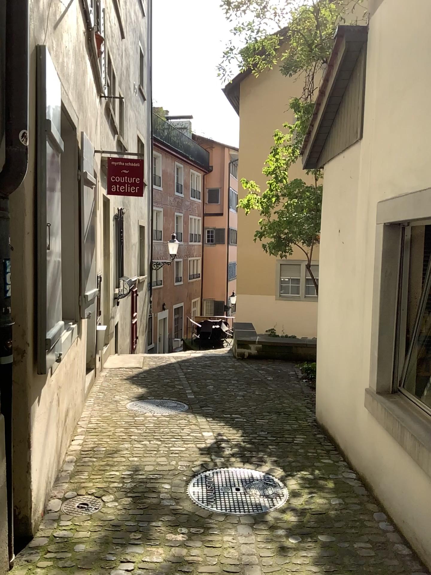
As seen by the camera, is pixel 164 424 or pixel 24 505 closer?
pixel 24 505

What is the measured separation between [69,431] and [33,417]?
1621 mm

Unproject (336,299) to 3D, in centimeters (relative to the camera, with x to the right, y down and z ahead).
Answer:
(109, 12, 432)

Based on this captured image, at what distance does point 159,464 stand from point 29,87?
2.77 meters

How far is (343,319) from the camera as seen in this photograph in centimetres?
406

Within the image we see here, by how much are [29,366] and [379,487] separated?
2.30 metres

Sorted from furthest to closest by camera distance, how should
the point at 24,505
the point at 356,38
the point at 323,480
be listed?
1. the point at 356,38
2. the point at 323,480
3. the point at 24,505

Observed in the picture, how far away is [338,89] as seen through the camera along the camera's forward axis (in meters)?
4.25

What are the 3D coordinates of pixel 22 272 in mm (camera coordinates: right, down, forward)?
(-1003, -72, 2475)

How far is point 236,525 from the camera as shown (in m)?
2.86

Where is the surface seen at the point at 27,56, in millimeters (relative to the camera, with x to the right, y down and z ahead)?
(-892, -1080, 2254)

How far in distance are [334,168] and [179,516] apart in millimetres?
3266

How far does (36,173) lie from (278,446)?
3.03 meters

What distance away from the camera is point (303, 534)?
2.77 meters

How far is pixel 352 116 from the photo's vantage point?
3.81m

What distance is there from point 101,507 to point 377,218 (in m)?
2.58

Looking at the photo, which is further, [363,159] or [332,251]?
[332,251]

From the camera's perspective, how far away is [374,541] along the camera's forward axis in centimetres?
269

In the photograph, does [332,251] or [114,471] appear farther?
[332,251]

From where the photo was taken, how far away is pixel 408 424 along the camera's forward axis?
8.80ft

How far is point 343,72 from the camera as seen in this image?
13.4 feet

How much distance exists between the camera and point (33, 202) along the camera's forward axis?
253 centimetres

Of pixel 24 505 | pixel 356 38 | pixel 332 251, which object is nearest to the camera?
pixel 24 505
